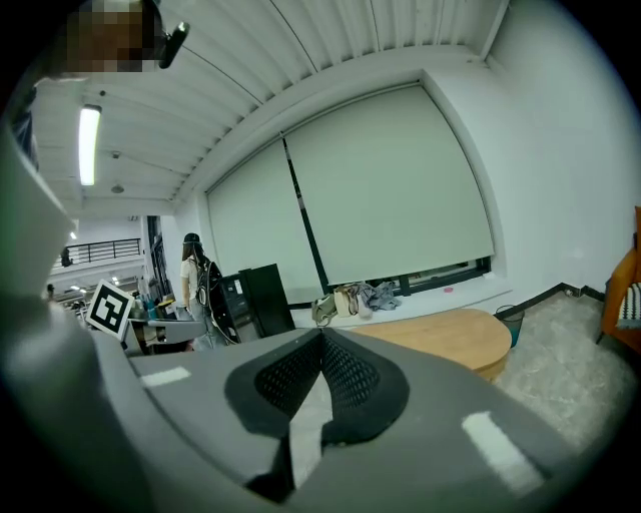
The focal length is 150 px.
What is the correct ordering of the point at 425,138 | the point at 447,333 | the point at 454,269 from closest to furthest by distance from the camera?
the point at 447,333 < the point at 425,138 < the point at 454,269

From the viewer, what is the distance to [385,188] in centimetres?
120.9

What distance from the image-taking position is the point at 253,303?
997 mm

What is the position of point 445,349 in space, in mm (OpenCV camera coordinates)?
(566, 434, 508)

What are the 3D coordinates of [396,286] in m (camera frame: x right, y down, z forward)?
(0.775, 0.328, 1.460)

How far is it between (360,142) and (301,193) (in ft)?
2.56

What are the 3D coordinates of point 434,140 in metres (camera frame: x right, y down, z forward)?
(0.977, -0.990, 0.940)

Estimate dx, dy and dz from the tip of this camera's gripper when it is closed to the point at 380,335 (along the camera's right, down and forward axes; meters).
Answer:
(0.358, 0.432, 0.705)

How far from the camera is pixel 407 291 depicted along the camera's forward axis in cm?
129.6

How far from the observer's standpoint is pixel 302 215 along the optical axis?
1.58 m

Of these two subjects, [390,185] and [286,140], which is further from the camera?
[286,140]

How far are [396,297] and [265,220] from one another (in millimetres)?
1675

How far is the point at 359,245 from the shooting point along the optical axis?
4.605 feet

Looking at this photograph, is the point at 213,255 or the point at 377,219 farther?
the point at 213,255

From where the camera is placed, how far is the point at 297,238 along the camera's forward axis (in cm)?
161.7

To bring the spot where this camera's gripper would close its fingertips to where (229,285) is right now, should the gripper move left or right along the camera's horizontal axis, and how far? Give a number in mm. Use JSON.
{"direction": "left", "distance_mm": 696}

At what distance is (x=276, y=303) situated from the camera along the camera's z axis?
1.19 metres

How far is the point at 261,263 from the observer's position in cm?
185.5

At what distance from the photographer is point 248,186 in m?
1.78

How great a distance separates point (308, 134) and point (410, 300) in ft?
6.44

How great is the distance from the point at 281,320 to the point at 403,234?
1.27 metres

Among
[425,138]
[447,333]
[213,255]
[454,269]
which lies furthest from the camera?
[213,255]

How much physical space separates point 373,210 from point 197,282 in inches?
67.08

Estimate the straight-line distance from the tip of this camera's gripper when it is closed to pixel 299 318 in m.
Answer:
1.63

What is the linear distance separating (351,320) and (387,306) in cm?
34.1

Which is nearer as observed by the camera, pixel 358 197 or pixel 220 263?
pixel 358 197

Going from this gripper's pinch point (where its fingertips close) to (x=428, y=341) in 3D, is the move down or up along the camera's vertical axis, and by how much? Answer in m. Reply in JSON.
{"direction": "down", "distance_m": 0.385}
